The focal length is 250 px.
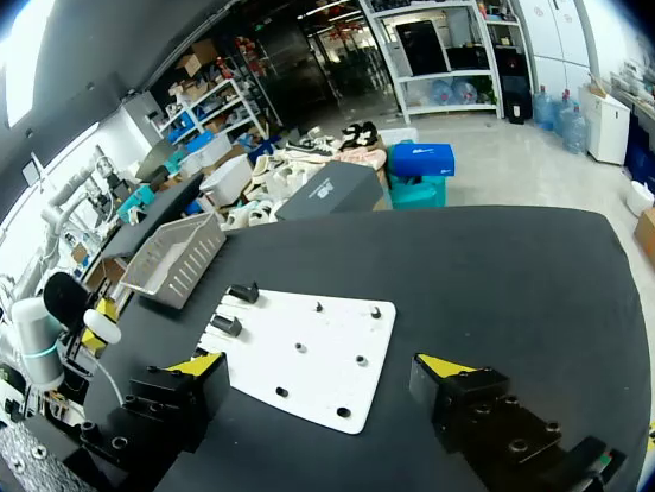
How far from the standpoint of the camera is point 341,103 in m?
3.700

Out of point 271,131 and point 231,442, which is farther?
point 271,131

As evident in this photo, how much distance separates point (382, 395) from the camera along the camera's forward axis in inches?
8.69

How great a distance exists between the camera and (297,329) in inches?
12.28

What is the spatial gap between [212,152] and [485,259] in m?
2.771

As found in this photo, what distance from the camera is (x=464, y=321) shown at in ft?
0.793

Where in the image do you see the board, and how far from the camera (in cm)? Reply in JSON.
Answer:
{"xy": [332, 323], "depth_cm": 29.9}

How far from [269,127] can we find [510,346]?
153.46 inches

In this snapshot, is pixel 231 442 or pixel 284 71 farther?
pixel 284 71

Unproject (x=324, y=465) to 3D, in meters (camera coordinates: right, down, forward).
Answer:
(-0.001, 0.221, 0.182)

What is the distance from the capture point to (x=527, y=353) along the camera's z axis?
18.1 cm

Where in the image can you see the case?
[103, 328]

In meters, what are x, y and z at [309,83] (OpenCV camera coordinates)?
(-0.289, -2.761, 3.602)

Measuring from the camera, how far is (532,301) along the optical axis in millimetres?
216

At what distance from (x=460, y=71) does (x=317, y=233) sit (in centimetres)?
276.7

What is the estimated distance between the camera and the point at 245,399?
269 mm

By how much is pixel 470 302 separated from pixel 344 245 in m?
0.216

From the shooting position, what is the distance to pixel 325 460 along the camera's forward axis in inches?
7.31

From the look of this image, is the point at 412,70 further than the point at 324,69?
No
